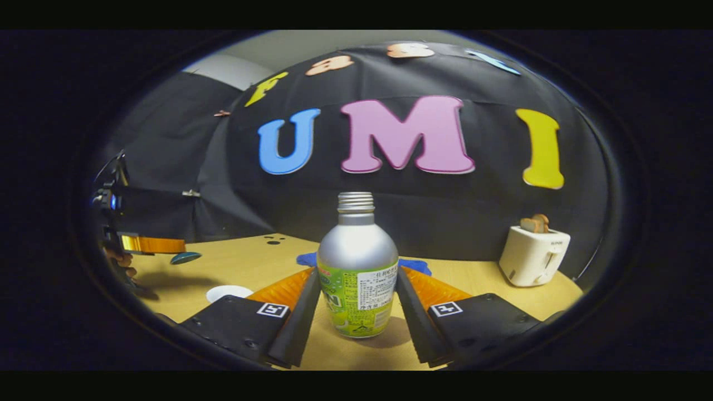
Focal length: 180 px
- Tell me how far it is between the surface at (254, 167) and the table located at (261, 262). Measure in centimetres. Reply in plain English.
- The table located at (261, 262) lies at a distance from the surface at (254, 167) of about 44.7 centimetres.
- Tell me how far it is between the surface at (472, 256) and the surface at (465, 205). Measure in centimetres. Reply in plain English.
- The surface at (465, 205) lies at a distance from the surface at (472, 256) of about 19.4 centimetres.
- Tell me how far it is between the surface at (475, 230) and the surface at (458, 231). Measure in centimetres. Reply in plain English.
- The surface at (458, 231) lies at a distance from the surface at (475, 230) of about 5.5 centimetres.
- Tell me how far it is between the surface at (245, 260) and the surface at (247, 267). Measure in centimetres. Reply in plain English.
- The surface at (247, 267) lies at a distance from the surface at (245, 260) of about 6.2 centimetres.
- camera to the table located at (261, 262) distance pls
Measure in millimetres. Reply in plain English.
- In this image, the depth of the table located at (261, 262) is roughly 465 millimetres.
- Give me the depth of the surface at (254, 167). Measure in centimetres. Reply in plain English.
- In this image, the depth of the surface at (254, 167) is roughly 65.0 centimetres.
